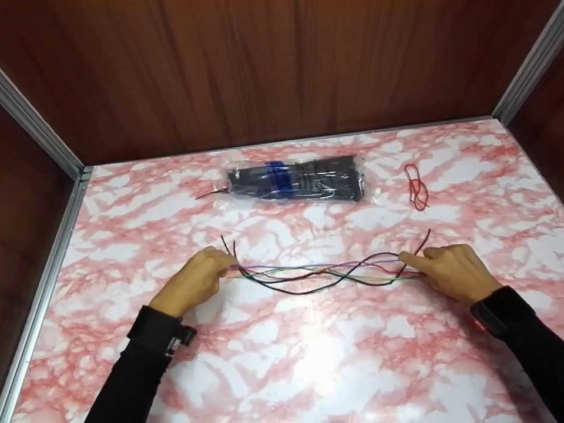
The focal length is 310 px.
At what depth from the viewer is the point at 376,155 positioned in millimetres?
797

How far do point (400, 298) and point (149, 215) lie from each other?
57.9cm

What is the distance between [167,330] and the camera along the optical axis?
44.5 centimetres

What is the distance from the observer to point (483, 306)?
488mm

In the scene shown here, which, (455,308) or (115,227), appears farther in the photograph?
(115,227)

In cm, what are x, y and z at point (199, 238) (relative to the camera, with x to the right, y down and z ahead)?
(-18.6, 6.0, 68.5)

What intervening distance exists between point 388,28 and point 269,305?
625mm

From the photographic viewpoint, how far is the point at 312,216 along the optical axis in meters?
0.705

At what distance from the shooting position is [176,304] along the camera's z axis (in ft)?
1.539

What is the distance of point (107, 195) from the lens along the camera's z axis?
776 mm

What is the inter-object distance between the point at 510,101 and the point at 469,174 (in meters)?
0.278

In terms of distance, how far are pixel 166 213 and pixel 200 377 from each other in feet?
1.214

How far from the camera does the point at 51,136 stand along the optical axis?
2.483 feet

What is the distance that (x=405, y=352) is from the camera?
536 mm

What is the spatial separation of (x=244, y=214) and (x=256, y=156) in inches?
7.16

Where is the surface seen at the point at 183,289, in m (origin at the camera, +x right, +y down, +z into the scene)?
(-0.155, 0.122, 0.480)

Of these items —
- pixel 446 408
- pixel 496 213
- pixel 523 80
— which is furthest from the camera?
pixel 523 80

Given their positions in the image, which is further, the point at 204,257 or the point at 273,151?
the point at 273,151

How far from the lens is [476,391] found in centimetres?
50.2

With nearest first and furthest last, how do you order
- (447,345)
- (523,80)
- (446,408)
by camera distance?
(446,408) → (447,345) → (523,80)

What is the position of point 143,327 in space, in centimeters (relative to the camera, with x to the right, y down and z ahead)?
(-20.3, 17.0, 44.5)

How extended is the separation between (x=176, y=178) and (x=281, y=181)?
28.2cm

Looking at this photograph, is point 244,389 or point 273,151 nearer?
point 244,389
